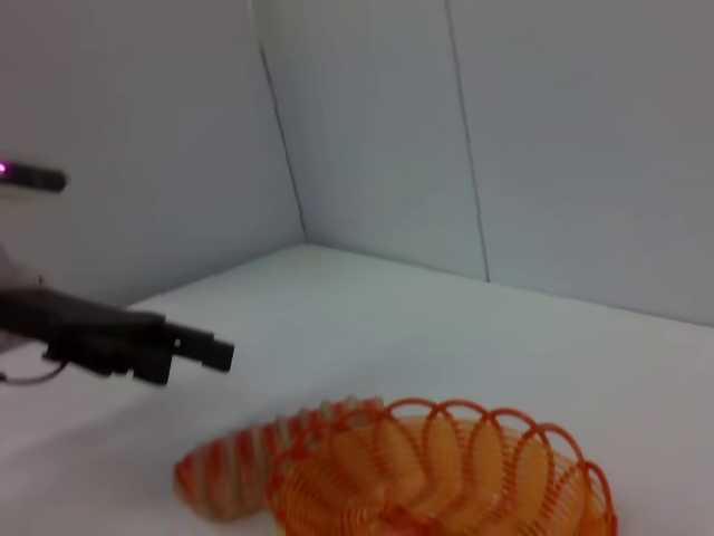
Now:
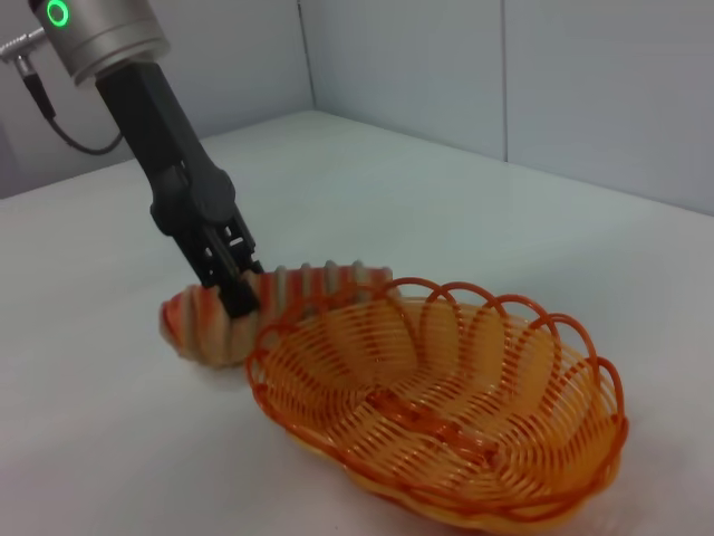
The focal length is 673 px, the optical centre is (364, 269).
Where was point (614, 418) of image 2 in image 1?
[605, 516]
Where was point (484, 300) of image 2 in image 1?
[479, 415]
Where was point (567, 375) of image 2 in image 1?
[561, 481]
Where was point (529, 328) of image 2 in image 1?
[522, 439]
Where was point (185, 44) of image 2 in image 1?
[185, 191]
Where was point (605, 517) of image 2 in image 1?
out of view
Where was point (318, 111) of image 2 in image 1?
[309, 242]
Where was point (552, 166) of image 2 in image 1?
[530, 284]
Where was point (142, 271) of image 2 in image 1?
[153, 408]
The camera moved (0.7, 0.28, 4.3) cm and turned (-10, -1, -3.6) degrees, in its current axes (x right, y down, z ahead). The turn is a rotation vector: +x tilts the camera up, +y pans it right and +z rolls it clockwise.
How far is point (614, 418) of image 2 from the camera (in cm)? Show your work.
Same point in image 1: (605, 516)
Lens distortion: small
Corrected for the turn = (605, 516) rotated by (10, 1, 3.6) degrees = (595, 405)
Shift in x = 595 - 614 = -19 px
Pixels from centre = 595 - 364 = 231 px
Depth = (focal length * move right - pixels from centre * move ahead) / shift = (673 * 0.7 - 231 * 4.3) / (-19) = (471.1 - 993.3) / (-19) = -522.2 / (-19) = 27.5 cm
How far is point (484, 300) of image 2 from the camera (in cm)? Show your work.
Same point in image 1: (479, 415)
Lens distortion: small
Corrected for the turn = (479, 415) rotated by (10, 1, 3.6) degrees = (483, 303)
Shift in y = 303 - 300 = 3 px, too small to triangulate
Depth ~ 44.8 cm
